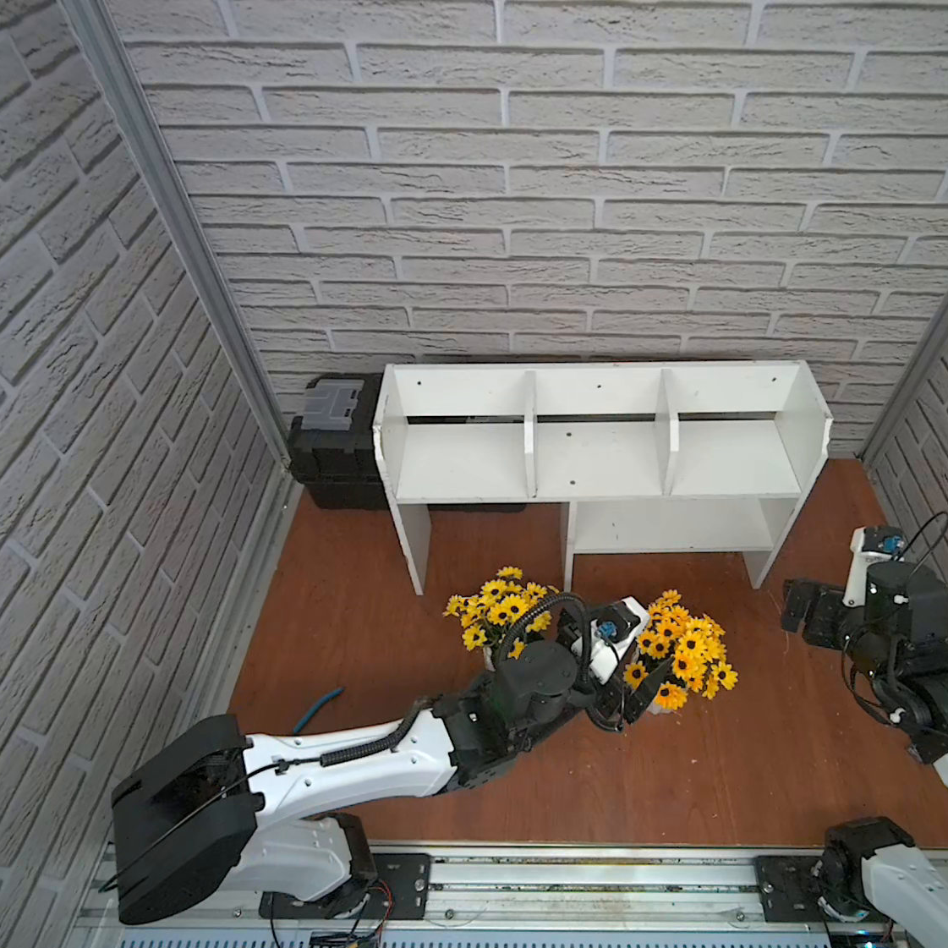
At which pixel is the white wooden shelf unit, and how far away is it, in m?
(645, 454), 0.894 m
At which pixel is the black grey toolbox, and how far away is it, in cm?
(331, 446), 102.6 cm
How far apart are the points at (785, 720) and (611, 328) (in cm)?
69.0
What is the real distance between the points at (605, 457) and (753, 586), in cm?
35.7
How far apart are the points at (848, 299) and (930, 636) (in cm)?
68.0
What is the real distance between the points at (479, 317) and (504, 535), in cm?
38.2
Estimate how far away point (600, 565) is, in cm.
107.0
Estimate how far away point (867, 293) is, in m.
1.005
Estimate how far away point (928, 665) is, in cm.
55.3
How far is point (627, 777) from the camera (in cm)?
84.7
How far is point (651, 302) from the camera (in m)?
1.031
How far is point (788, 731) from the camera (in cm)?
88.9
